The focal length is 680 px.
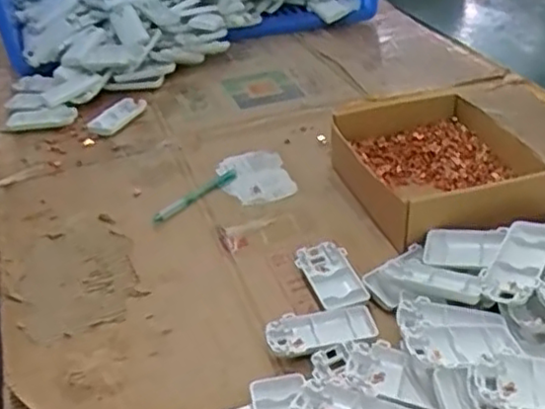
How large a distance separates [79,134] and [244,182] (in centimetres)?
25.9

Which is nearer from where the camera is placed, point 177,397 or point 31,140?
point 177,397

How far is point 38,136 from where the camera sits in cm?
93.2

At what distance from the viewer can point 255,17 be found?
4.064ft

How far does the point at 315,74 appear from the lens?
1.107 m

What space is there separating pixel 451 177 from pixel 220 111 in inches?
14.35

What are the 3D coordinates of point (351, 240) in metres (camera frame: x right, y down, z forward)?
(0.087, 0.039, 0.744)

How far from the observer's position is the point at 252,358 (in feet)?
1.966

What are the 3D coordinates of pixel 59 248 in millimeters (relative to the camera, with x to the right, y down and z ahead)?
(-231, 48, 748)

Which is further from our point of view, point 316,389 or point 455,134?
point 455,134

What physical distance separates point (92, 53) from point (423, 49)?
554 millimetres

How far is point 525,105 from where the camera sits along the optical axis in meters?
0.993

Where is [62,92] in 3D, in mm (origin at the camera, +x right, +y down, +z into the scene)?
(-306, -163, 1004)

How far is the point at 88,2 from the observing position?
115.1 cm

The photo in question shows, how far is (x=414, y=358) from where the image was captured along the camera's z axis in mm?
551

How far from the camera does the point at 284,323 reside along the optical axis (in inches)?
24.63

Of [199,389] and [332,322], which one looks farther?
[332,322]

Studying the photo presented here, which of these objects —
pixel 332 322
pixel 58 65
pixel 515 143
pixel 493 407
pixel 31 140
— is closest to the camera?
pixel 493 407

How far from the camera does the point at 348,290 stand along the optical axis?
66.1 cm

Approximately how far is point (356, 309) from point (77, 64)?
0.653 metres

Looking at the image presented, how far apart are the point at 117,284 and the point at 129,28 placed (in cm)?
51.0

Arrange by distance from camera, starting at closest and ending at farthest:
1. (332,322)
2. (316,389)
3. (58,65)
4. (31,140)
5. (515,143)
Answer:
1. (316,389)
2. (332,322)
3. (515,143)
4. (31,140)
5. (58,65)

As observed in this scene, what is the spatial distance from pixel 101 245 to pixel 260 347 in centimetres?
24.1
